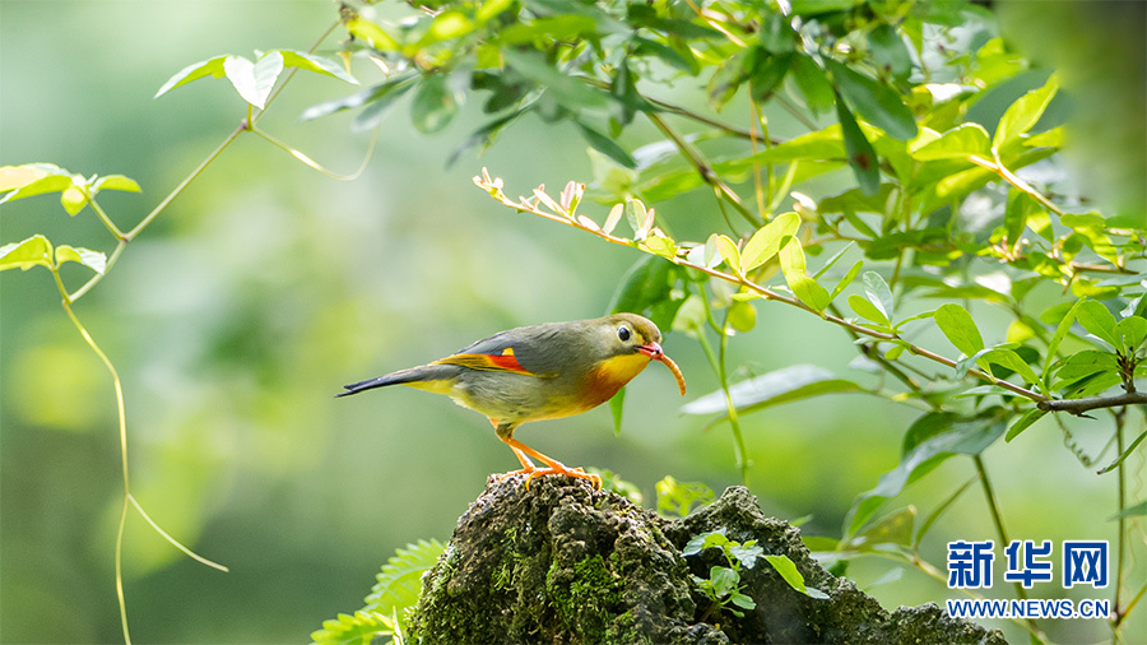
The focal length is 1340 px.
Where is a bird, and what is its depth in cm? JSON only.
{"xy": [538, 377], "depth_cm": 53.0}
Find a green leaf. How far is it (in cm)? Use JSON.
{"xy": [771, 390], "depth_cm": 58.1}
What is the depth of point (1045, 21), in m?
0.295
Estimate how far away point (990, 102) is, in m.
0.548
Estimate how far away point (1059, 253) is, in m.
0.502
